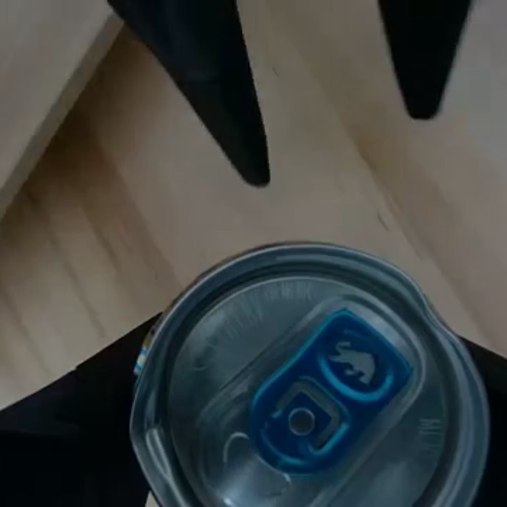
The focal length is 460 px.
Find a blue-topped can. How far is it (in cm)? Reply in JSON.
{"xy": [309, 406], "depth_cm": 6.3}
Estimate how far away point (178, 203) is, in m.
0.23
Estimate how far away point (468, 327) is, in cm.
20.4
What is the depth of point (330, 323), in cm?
6.6
